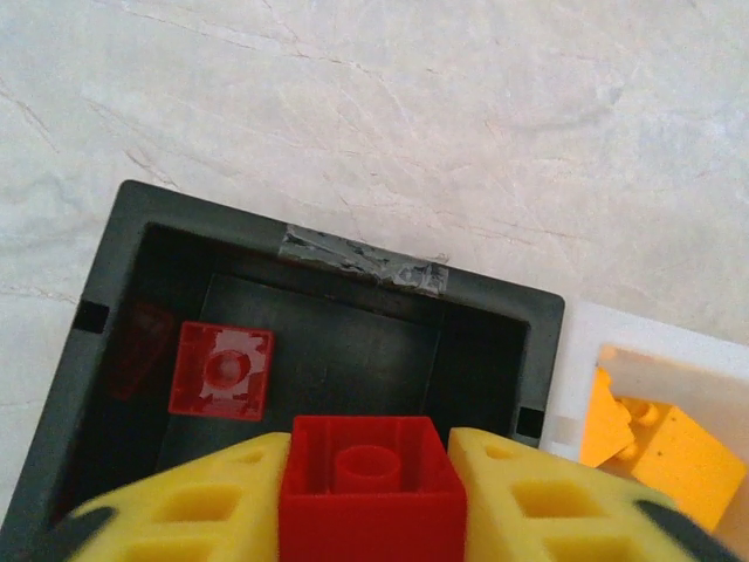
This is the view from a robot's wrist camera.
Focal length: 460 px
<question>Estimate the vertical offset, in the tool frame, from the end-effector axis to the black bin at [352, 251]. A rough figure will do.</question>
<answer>up 3cm</answer>
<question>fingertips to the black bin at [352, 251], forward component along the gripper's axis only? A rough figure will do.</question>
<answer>4cm</answer>
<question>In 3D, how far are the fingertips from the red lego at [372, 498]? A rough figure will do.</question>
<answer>2cm</answer>
